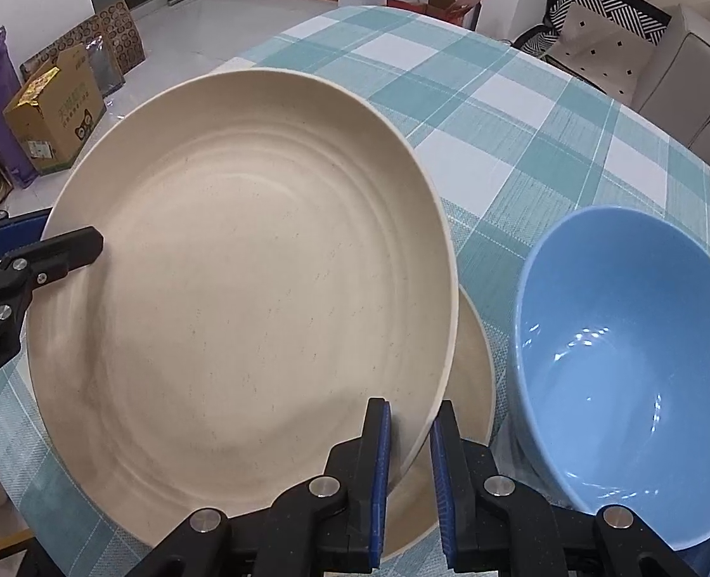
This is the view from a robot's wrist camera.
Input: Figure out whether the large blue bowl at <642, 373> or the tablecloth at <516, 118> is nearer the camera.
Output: It looks like the large blue bowl is nearer.
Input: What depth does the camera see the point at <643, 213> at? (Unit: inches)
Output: It's about 6.5 inches away.
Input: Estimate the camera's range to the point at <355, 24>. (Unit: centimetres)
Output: It's roughly 43.5 centimetres from the lens.
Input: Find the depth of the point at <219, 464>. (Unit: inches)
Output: I'd say 5.6 inches.
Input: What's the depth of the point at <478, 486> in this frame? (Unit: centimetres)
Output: It's 7.2 centimetres away.
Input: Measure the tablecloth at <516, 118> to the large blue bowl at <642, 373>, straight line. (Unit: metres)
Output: Roughly 0.266 metres in a straight line.
